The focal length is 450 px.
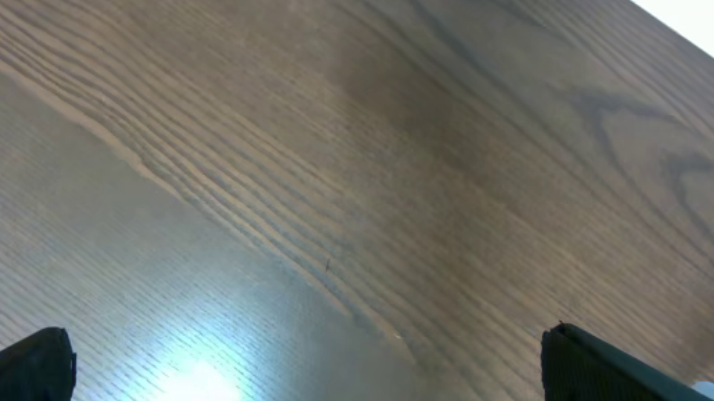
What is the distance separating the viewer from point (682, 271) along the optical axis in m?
0.38

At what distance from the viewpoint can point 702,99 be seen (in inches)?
15.55

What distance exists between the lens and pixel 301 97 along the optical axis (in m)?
0.36

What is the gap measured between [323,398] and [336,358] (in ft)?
0.10

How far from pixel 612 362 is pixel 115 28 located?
389 millimetres

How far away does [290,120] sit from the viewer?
1.161ft

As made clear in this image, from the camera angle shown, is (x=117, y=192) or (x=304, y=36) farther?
(x=304, y=36)

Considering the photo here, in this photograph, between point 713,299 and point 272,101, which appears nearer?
point 272,101

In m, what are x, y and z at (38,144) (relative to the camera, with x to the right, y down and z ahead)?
(-0.247, -0.043, 0.330)

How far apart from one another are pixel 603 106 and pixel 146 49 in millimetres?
377

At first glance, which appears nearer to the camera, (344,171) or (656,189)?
(344,171)

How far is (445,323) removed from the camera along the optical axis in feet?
1.18

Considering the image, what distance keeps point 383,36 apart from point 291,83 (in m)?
0.09

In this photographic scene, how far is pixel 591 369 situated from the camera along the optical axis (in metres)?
0.07

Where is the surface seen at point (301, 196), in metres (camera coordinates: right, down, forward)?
(-0.044, -0.003, 0.351)

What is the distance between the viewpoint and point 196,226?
0.34 metres

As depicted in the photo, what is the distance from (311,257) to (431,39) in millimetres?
202

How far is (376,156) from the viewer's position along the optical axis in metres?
0.36

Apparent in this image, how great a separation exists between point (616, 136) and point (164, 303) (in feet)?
1.27

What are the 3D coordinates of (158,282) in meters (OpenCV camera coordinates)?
(-0.151, 0.062, 0.335)

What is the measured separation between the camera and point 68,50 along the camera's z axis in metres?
0.34
